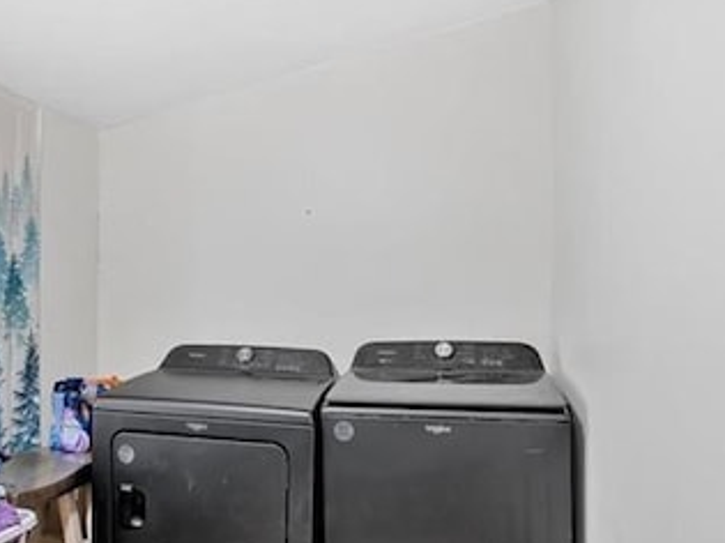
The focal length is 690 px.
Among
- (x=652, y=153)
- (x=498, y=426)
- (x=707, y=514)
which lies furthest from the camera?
(x=498, y=426)

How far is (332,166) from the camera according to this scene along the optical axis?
299 cm

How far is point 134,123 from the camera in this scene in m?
3.16

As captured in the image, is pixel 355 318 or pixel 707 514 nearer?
pixel 707 514

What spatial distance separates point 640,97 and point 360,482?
1234 millimetres

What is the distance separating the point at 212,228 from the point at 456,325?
114 centimetres

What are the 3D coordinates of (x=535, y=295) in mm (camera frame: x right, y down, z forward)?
(646, 101, 2837)

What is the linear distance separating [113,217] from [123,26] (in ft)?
3.81

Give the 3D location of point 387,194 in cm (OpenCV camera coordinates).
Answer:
(9, -32, 295)

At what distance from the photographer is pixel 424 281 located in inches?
114

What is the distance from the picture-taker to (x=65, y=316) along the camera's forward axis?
9.38 ft

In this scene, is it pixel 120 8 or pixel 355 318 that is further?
pixel 355 318

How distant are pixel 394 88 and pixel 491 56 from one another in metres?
0.39

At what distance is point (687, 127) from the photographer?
1189mm

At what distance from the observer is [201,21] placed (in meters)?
2.31

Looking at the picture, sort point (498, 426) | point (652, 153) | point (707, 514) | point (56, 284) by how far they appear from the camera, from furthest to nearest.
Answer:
point (56, 284) > point (498, 426) > point (652, 153) > point (707, 514)

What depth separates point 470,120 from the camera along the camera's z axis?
291 cm

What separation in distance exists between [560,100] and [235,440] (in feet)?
5.30

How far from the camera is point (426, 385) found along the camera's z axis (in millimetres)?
2336

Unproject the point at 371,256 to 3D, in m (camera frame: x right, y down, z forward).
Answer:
(0.02, -0.06, 2.94)

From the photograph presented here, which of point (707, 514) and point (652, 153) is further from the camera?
point (652, 153)

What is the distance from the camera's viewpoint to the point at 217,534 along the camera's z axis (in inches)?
80.2

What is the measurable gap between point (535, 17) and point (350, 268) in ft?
3.91
